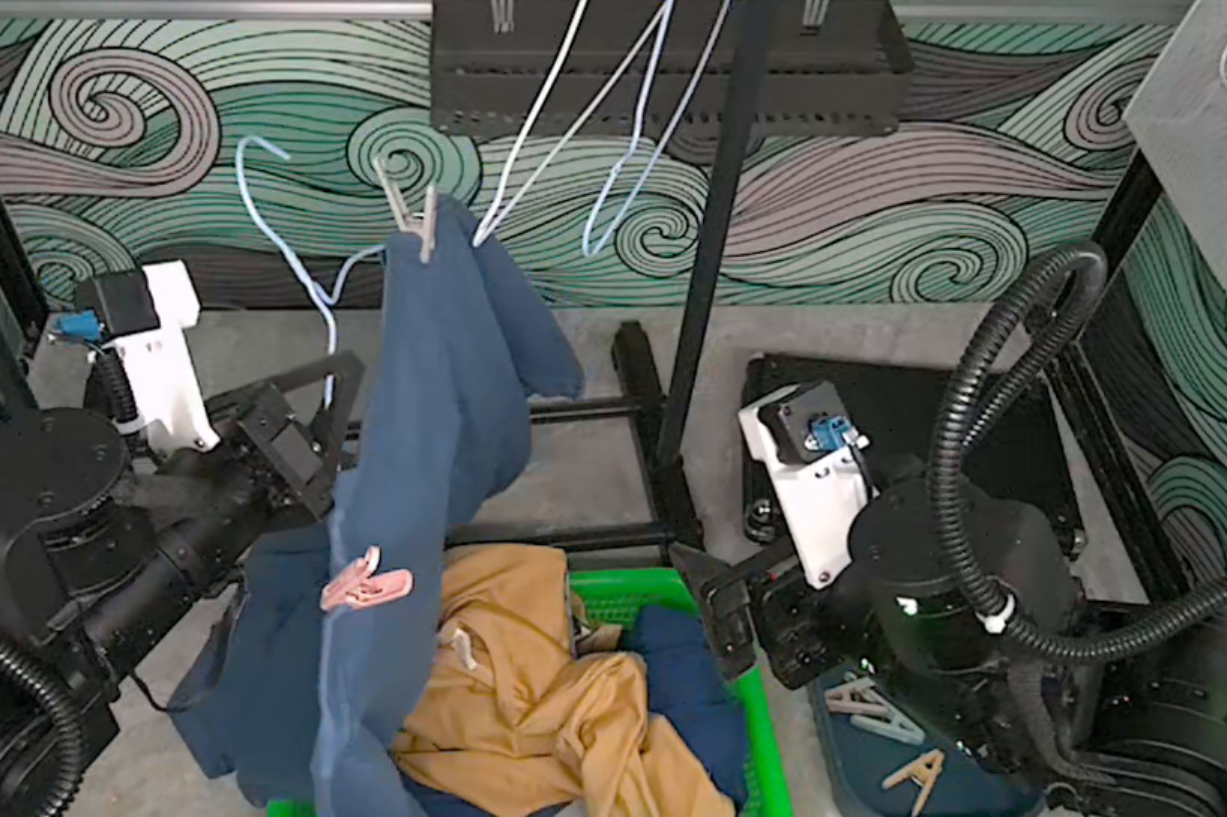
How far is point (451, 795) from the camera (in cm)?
83.2
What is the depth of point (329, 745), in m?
0.532
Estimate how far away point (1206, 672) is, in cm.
40.2
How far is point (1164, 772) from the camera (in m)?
0.390
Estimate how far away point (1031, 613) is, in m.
0.395
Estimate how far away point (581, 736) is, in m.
0.768
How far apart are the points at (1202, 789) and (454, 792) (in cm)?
55.7
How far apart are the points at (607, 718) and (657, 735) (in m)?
0.044
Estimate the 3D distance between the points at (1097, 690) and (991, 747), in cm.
4.8
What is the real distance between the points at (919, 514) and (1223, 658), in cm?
11.8
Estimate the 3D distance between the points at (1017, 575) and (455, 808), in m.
0.554
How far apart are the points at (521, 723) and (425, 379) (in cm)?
28.0
